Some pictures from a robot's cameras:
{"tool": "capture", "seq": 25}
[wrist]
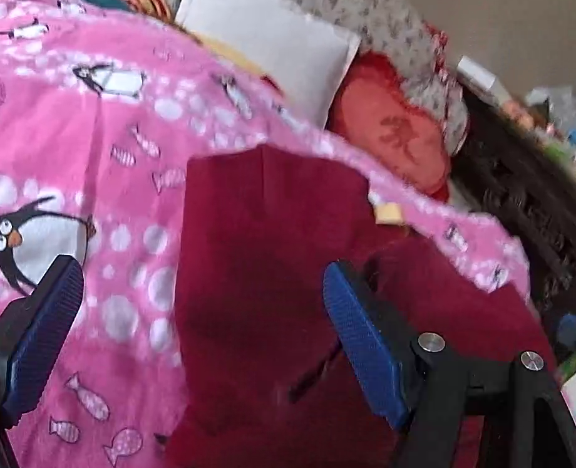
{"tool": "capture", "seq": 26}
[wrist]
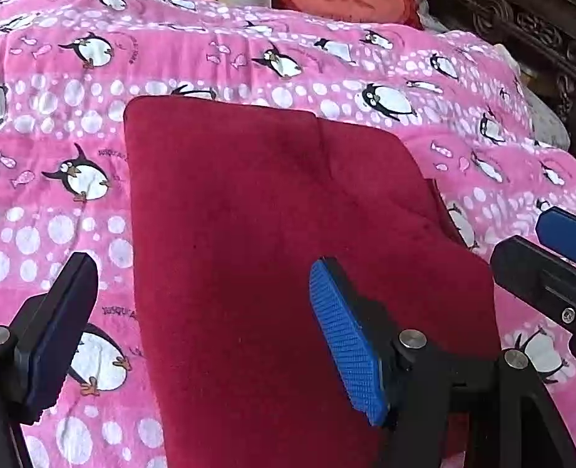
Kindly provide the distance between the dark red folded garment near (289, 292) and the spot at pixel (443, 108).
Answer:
12.9 inches
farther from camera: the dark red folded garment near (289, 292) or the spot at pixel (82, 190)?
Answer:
the spot at pixel (82, 190)
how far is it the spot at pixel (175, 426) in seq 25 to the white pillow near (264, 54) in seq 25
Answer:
25.7 inches
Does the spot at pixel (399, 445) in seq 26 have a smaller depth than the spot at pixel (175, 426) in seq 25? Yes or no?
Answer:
yes
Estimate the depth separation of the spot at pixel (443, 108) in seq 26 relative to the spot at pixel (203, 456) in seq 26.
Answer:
10.5 inches
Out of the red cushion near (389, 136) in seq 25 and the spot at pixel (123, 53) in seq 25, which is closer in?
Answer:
the spot at pixel (123, 53) in seq 25
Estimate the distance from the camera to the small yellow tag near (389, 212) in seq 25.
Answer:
12.9 inches
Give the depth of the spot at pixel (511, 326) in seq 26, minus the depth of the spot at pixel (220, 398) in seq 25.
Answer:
3.8 inches
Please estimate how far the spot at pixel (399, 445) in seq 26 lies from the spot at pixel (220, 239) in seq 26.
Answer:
5.4 inches
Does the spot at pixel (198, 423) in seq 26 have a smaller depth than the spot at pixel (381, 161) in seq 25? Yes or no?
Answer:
yes
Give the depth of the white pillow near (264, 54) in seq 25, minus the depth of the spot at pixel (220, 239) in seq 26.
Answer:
18.8 inches
